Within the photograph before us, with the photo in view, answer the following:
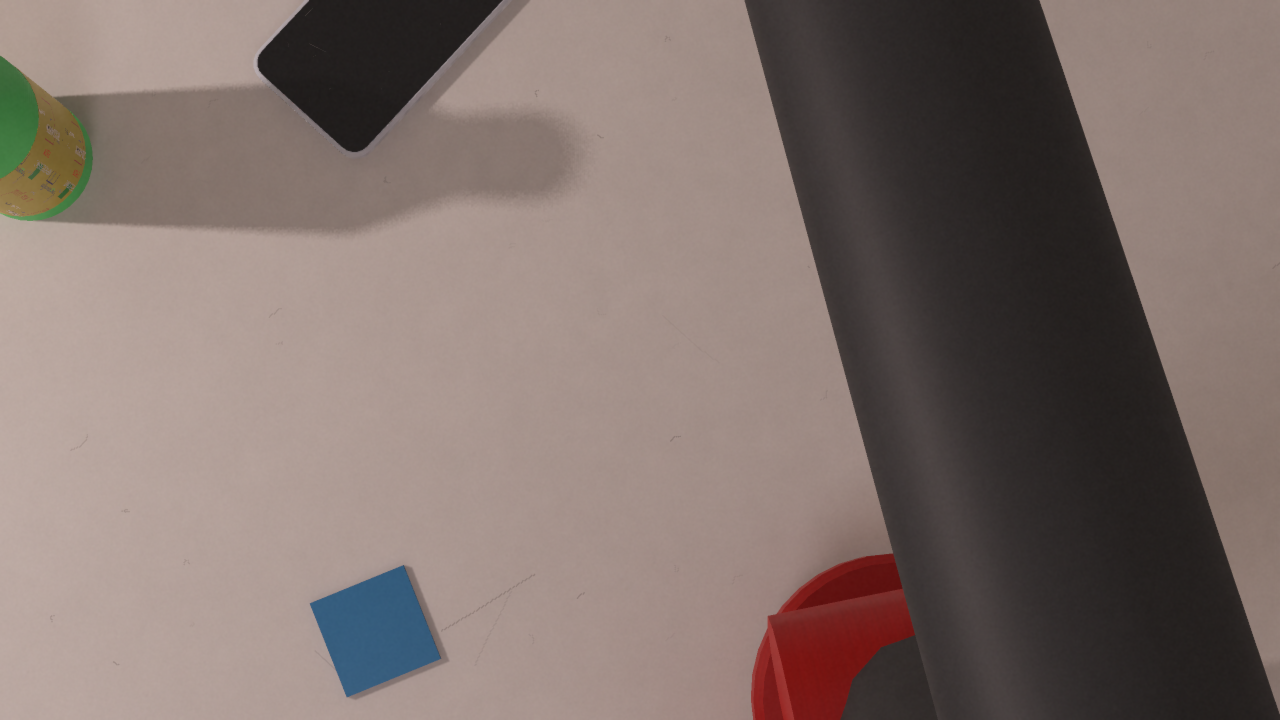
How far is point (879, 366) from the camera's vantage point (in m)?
0.584

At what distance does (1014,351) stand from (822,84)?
92 millimetres

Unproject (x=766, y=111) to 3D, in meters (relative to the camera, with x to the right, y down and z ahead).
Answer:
(0.059, -0.115, 1.141)

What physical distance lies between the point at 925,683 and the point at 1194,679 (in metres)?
0.378

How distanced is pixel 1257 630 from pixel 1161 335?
141 mm

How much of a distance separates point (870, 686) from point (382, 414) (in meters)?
0.294

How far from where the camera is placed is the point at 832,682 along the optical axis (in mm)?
972

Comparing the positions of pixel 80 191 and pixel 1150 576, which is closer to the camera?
pixel 1150 576

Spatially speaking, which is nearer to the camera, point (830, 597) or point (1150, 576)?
point (1150, 576)

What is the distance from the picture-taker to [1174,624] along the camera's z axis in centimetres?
53.5

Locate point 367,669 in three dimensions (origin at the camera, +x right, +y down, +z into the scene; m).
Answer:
(-0.123, 0.140, 1.116)

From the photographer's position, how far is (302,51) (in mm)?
1135

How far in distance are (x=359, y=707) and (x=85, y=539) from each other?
0.482ft

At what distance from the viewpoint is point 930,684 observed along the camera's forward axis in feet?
1.863

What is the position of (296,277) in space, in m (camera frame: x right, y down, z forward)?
(-0.158, -0.038, 1.135)

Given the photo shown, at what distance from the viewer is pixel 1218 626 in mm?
540

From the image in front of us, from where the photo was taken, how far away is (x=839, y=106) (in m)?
0.607

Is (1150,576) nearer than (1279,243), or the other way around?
(1150,576)

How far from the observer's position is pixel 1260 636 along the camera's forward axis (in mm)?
1120

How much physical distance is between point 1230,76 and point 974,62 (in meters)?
0.578

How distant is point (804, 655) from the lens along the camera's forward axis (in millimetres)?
980
